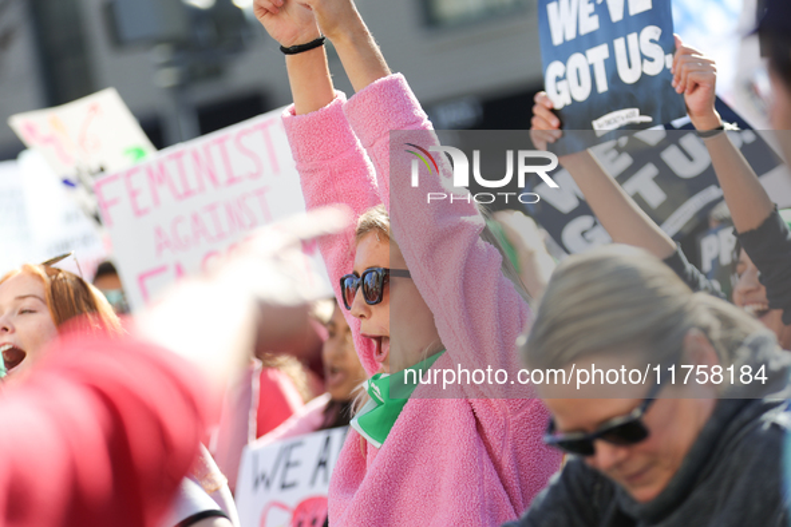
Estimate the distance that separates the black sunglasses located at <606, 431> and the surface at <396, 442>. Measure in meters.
0.52 metres
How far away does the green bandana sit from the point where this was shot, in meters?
1.96 metres
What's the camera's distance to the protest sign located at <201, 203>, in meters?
3.47 metres
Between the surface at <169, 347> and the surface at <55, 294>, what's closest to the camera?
the surface at <169, 347>
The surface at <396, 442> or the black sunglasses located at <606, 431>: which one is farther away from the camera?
the surface at <396, 442>
